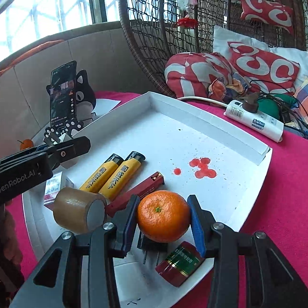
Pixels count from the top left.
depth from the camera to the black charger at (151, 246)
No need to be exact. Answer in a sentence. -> From the viewpoint of this photo, the black charger at (151, 246) is 12 centimeters away.
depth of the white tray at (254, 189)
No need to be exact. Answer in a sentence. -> From the viewpoint of this photo, the white tray at (254, 189) is 13 centimeters away.
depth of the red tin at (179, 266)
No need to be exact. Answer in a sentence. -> From the viewpoint of this photo, the red tin at (179, 266) is 9 centimeters away.
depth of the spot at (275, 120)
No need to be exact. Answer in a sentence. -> From the viewpoint of this photo, the spot at (275, 120) is 21 centimeters away.
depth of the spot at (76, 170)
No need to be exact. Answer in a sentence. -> From the viewpoint of this photo, the spot at (76, 170) is 22 centimeters away.
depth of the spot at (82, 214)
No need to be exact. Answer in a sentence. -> From the viewpoint of this photo, the spot at (82, 214) is 12 centimeters away.
